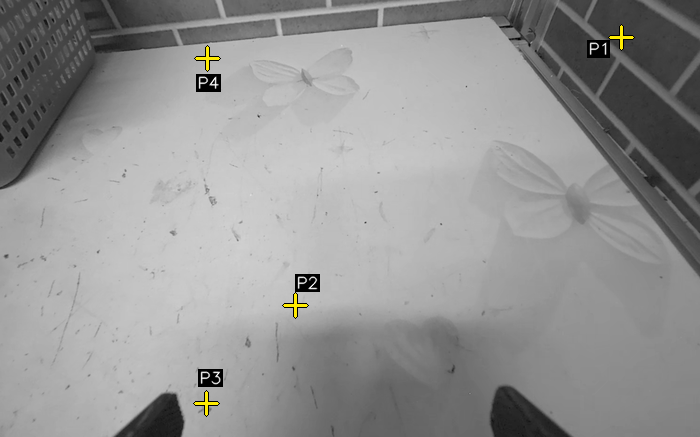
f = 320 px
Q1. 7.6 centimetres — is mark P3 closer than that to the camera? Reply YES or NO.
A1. NO

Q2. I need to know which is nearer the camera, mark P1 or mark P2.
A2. mark P2

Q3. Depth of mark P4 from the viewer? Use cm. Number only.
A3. 33.8

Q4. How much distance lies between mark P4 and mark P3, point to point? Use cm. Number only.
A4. 32.3

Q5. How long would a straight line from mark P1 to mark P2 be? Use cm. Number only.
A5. 37.1

